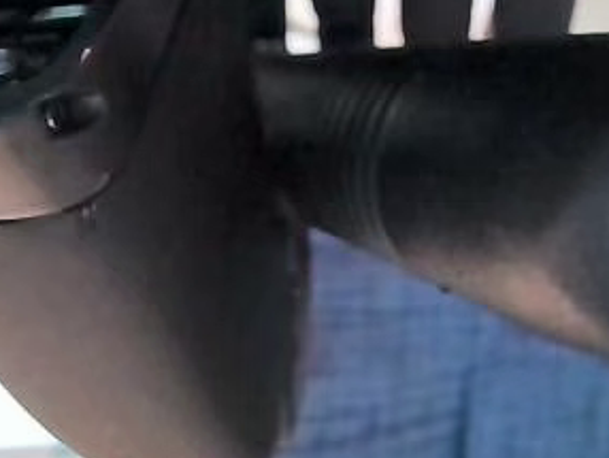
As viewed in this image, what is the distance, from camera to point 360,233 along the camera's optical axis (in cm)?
9.8

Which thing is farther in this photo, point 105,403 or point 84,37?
point 105,403

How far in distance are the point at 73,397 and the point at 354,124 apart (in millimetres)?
54

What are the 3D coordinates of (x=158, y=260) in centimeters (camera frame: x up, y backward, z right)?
(-0.3, -7.7, -1.7)

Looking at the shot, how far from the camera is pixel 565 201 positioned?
0.069 metres

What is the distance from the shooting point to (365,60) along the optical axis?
0.096 m

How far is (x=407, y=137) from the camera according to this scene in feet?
0.284

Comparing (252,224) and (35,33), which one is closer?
(35,33)

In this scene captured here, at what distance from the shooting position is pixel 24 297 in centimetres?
7.9

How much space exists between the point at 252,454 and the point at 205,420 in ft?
0.041

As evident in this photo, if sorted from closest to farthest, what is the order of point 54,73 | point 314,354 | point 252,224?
point 54,73
point 252,224
point 314,354

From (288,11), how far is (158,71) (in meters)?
0.049

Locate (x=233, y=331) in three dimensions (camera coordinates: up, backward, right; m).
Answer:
(-0.014, -0.092, -0.010)

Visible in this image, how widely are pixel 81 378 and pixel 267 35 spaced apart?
61mm

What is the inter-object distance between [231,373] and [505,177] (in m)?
0.048

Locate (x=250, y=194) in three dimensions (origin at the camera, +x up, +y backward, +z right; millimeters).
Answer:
(5, -88, -7)

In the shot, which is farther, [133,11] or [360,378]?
[360,378]

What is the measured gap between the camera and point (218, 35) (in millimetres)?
74

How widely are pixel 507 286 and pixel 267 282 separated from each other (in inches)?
1.39

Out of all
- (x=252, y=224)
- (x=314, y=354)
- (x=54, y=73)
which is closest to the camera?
(x=54, y=73)

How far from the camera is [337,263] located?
163mm

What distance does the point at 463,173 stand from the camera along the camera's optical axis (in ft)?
0.257

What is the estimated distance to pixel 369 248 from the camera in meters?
0.099
